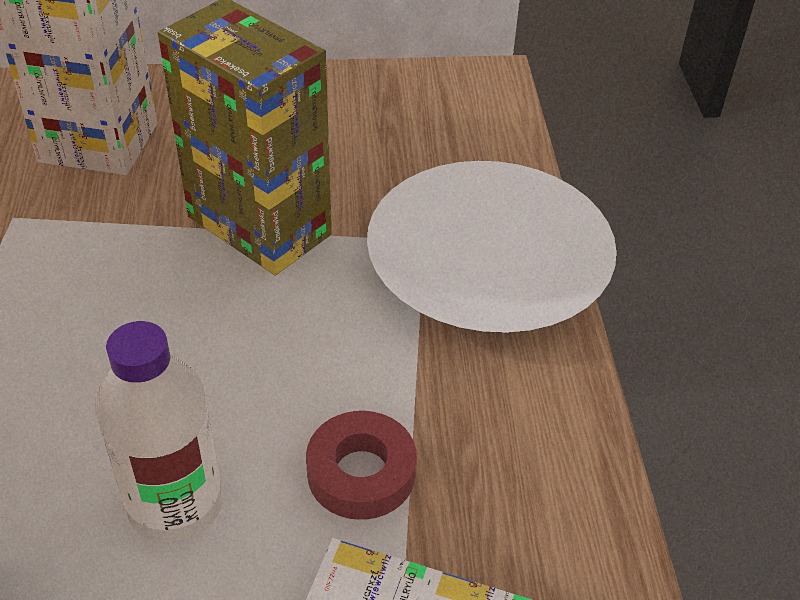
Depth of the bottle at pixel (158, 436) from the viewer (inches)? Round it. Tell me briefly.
The depth of the bottle at pixel (158, 436) is 21in.
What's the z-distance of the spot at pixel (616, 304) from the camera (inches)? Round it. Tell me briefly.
The spot at pixel (616, 304) sits 67in from the camera.
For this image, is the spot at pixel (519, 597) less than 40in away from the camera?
Yes
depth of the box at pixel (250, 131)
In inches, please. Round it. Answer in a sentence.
From the viewpoint of this photo, the box at pixel (250, 131) is 27in away.
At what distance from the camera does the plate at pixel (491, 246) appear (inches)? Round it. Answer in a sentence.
The z-distance from the camera to the plate at pixel (491, 246) is 31in.
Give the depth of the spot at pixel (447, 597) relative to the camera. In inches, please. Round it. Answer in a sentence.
The camera is separated from the spot at pixel (447, 597) by 22in.
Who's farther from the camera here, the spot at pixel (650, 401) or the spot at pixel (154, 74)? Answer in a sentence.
For the spot at pixel (650, 401) versus the spot at pixel (154, 74), the deeper object is the spot at pixel (650, 401).
